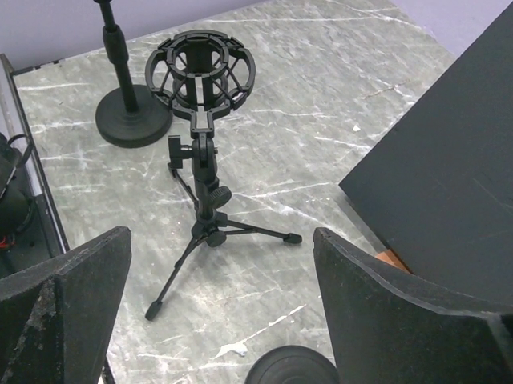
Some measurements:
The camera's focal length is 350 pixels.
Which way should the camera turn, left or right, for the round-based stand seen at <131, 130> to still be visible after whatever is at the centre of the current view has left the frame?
left
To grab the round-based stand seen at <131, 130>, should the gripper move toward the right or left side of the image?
left
